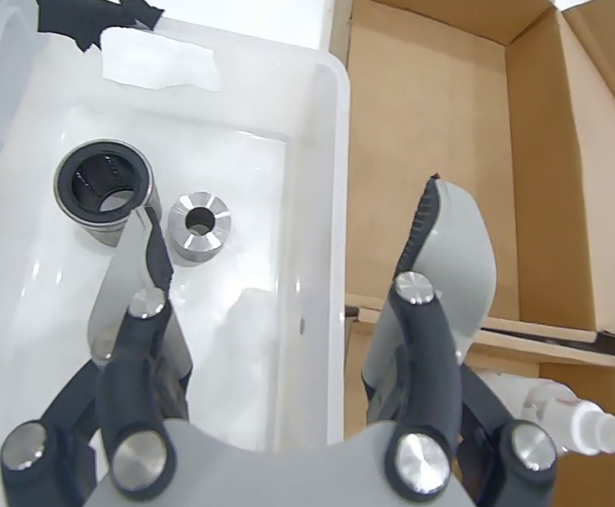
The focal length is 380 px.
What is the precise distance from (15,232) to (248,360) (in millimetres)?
183

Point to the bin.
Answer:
(330,156)

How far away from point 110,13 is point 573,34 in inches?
17.21

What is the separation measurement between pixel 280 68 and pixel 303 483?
0.226m

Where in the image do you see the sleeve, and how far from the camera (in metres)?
(104, 190), 0.252 metres

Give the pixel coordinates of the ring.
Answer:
(199, 224)

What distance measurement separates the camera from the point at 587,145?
326 mm

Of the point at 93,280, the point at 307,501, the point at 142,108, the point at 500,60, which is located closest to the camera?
the point at 307,501

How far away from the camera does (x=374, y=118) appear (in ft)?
1.105

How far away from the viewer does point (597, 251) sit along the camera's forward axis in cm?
29.9

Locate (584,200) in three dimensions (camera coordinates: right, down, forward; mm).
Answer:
(226, -42, 301)

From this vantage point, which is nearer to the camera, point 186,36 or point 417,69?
point 186,36

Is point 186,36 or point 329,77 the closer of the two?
point 186,36

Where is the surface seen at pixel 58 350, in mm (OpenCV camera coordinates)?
(-163, 64, 248)

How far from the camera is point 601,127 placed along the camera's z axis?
14.86 inches

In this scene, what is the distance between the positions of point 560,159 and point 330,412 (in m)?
0.297

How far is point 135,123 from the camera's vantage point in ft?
0.914

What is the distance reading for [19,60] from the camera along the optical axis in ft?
0.667

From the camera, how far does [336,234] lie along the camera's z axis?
20.7 cm

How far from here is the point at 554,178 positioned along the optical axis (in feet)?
1.075
